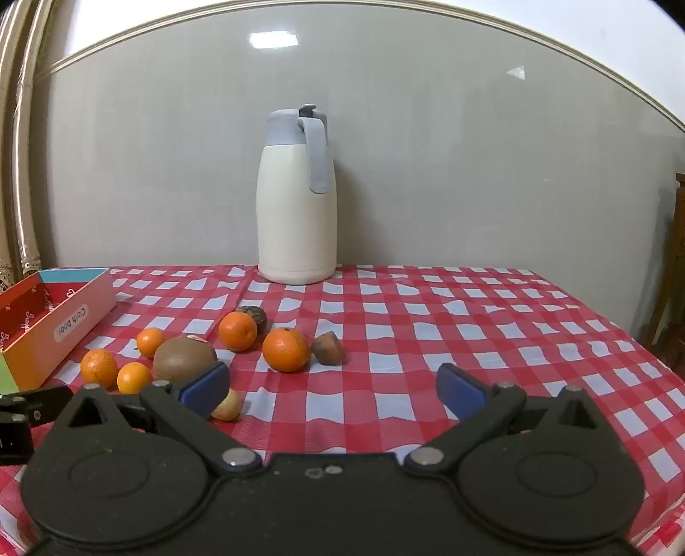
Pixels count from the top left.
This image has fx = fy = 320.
Measure the straight-line distance from point (216, 268) to point (303, 145). Measure in mm. Format: JSON
=> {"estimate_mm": 266}
Measure the straight-line distance from point (223, 246) to point (312, 522). Measure in mm. Format: JSON
=> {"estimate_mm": 610}
Measure the straight-line distance from point (243, 94) to point (237, 480). Measure in mm. Format: JSON
=> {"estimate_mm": 617}
